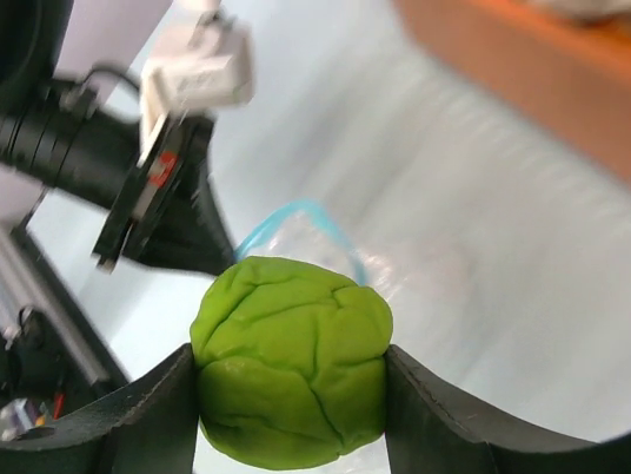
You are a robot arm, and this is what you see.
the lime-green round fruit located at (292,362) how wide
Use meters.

Close to 0.056 m.

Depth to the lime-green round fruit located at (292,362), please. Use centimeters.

12.9 cm from the camera.

